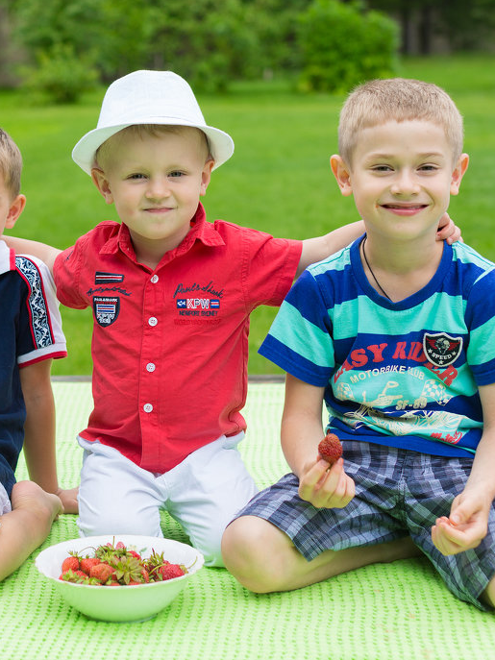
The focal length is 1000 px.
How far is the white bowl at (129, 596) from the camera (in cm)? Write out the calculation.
Opposite edges: (35, 564), (203, 564)
True span ≈ 35.5 cm
Span in the image = 203 - 35 = 168 px
Depth = focal length × true span / span in the image = 1000 × 35.5 / 168 = 211.3 cm
